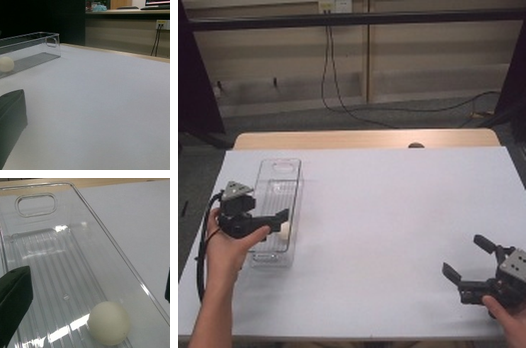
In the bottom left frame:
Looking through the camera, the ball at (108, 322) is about 14 centimetres away.
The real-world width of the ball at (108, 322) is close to 4 centimetres.
